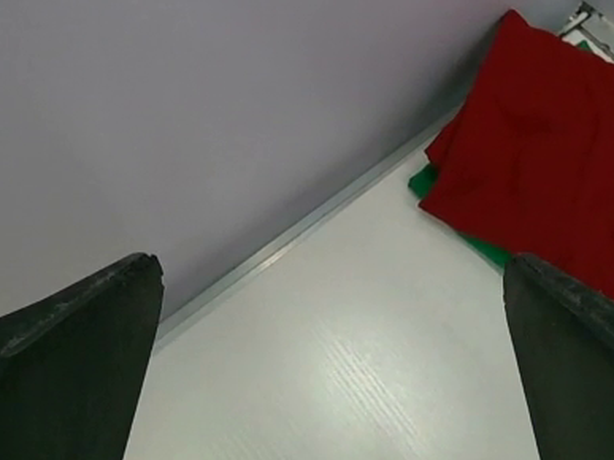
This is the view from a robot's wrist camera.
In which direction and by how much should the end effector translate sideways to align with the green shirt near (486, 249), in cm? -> right: 11.6 centimeters
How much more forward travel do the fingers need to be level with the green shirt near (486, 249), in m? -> 0.212 meters
